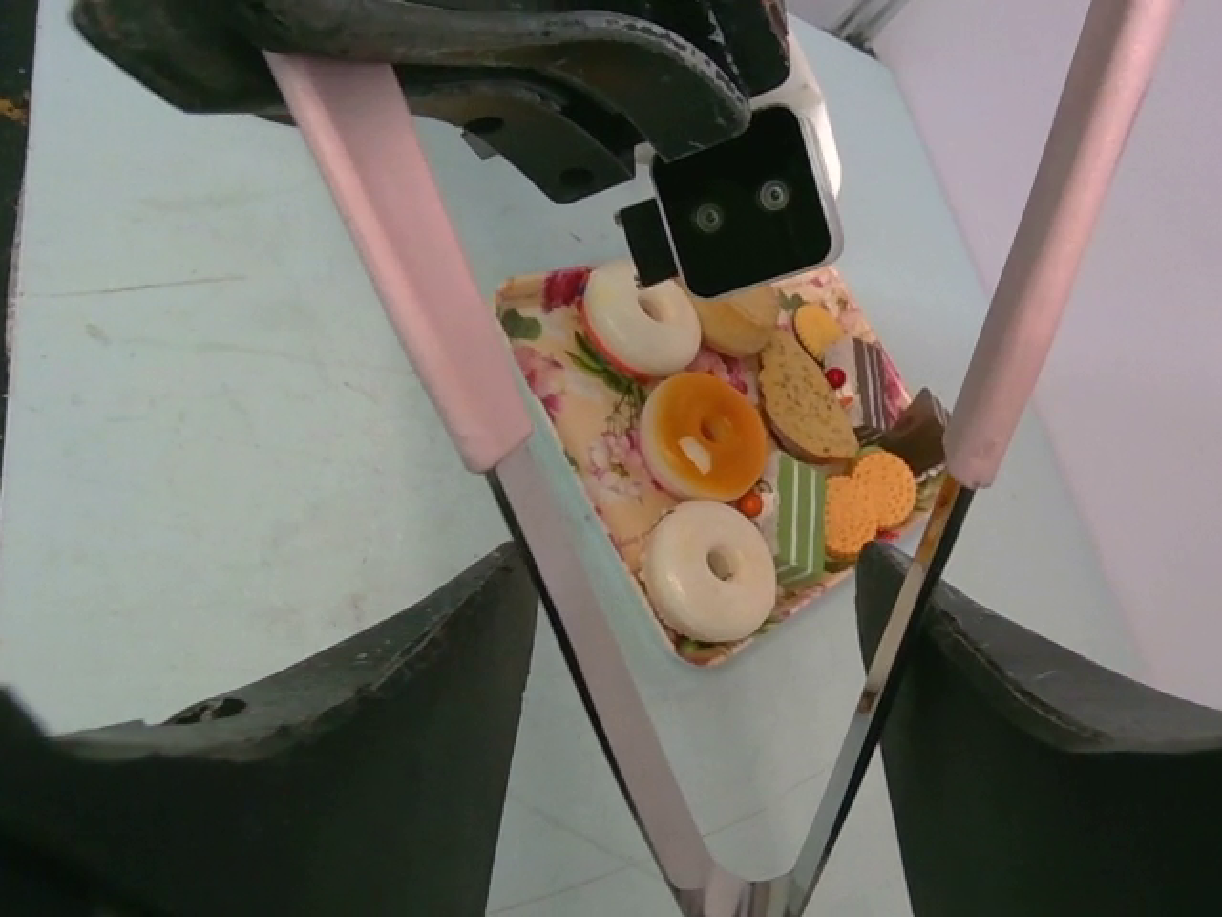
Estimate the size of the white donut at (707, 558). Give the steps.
Physical span ~ 6.7 cm
Opposite edges: (709, 501), (709, 640)
Apparent span = 640 - 501 = 139 px
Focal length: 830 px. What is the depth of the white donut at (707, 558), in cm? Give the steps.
Depth = focal length * physical span / apparent span = 830 * 6.7 / 139 = 40.0 cm
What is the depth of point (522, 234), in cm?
44.8
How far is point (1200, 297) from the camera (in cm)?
63.2
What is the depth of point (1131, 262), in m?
0.674
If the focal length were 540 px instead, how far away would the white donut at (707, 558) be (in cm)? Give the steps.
Depth = focal length * physical span / apparent span = 540 * 6.7 / 139 = 26.0 cm
